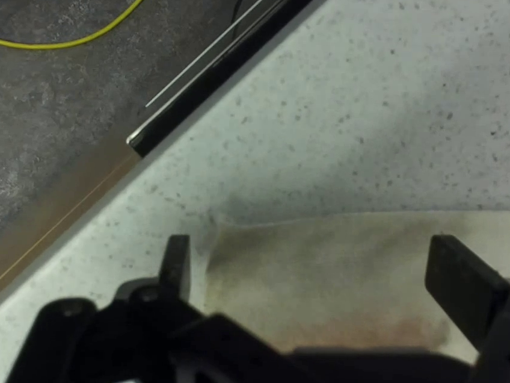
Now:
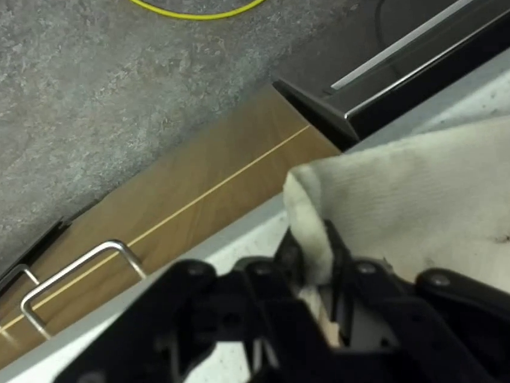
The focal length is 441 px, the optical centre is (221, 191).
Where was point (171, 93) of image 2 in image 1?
[38, 129]
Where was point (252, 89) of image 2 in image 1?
[125, 113]
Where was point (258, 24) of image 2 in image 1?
[119, 47]
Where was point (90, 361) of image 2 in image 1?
on the gripper
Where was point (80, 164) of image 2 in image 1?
out of view
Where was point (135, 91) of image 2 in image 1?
out of view
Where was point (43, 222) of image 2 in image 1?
out of view
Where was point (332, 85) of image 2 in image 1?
[147, 103]
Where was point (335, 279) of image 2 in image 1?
on the gripper
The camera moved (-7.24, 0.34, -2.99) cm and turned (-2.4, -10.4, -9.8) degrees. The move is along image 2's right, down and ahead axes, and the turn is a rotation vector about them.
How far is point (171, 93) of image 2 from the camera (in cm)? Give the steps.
Same point in image 1: (38, 129)
Lens distortion: small
Without the rotation = (38, 129) rotated by (2.4, 10.4, 9.8) degrees = (139, 92)
Disparity in x = 139 - 171 = -32 px
Pixels from centre = 139 - 221 = -82 px
Depth = (focal length · move right - pixels from centre · move ahead) / disparity = (441 · (-7.24) - (-82) · (-2.99)) / (-32) = (-3192.84 - 245.18) / (-32) = -3438.02 / (-32) = 107.4 cm
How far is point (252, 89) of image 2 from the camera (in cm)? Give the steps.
Same point in image 1: (125, 113)
Lens distortion: small
Without the rotation = (125, 113) rotated by (2.4, 10.4, 9.8) degrees = (222, 87)
Disparity in x = 222 - 252 = -30 px
Pixels from centre = 222 - 221 = 1 px
Depth = (focal length · move right - pixels from centre · move ahead) / disparity = (441 · (-7.24) - 1 · (-2.99)) / (-30) = (-3192.84 - (-2.99)) / (-30) = -3189.85 / (-30) = 106.3 cm
